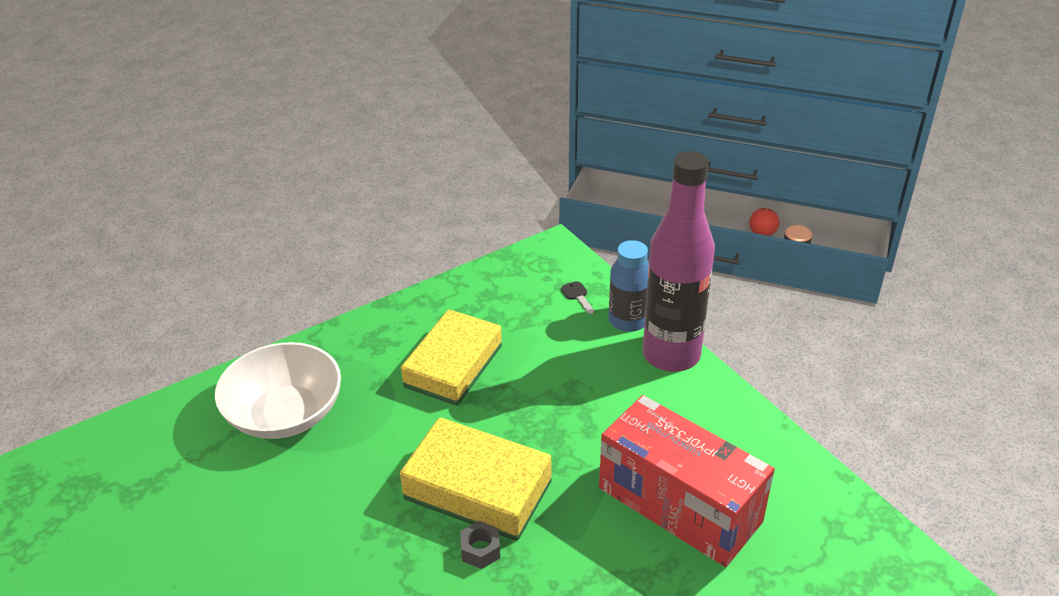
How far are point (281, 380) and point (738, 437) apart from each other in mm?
450

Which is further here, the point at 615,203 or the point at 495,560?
the point at 615,203

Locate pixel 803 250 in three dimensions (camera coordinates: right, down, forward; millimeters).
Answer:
(663, -114, 2470)

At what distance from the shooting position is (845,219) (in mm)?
2666

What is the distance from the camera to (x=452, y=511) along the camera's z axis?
886 mm

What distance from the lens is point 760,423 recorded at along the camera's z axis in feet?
3.185

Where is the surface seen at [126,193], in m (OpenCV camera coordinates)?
(-1.162, -0.302, 2.945)

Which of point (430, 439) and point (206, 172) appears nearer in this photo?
point (430, 439)

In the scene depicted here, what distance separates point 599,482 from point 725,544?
13.0 cm

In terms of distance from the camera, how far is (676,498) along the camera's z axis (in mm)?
844

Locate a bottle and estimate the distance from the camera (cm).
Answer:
(680, 271), 94.3 cm

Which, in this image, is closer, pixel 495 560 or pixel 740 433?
pixel 495 560

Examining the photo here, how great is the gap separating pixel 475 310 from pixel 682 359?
23.3 centimetres

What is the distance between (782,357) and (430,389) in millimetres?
1550

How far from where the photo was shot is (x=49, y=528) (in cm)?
89.1

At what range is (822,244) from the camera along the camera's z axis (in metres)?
2.676

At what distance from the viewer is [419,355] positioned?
100.8cm

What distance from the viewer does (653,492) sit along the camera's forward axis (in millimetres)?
860
